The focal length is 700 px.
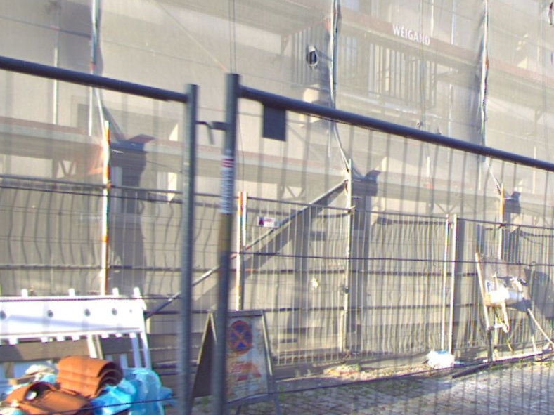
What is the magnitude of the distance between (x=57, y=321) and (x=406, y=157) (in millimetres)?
7029

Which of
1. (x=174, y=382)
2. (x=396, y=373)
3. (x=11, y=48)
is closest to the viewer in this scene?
(x=11, y=48)

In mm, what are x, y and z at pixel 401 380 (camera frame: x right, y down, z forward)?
(1454, 1938, 7895)

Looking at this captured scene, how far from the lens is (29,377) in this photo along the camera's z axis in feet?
17.3

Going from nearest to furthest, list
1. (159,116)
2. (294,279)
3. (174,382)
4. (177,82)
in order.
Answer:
(177,82)
(174,382)
(159,116)
(294,279)

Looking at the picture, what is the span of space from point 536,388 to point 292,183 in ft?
14.4

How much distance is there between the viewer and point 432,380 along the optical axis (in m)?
8.07

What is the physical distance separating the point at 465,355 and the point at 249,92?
8.46 metres

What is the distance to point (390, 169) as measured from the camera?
940cm

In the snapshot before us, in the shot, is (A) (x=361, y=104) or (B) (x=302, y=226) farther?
(B) (x=302, y=226)

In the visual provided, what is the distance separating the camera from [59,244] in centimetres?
825

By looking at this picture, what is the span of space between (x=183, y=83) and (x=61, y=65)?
0.38m

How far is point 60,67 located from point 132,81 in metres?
0.21

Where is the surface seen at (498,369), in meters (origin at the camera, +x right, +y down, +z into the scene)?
(2.96, 2.08, 8.97)

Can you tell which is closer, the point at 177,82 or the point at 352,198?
the point at 177,82

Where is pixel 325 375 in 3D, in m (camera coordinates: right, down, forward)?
(0.57, 1.86, 7.87)

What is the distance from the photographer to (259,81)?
6.66ft

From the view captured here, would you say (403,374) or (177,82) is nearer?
(177,82)

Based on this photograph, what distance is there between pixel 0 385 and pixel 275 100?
4514 mm

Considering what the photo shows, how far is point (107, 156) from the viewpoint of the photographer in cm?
666

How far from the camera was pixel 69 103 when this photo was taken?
27.7 feet

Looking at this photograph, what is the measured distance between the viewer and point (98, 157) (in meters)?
7.95

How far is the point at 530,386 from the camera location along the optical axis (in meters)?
7.98
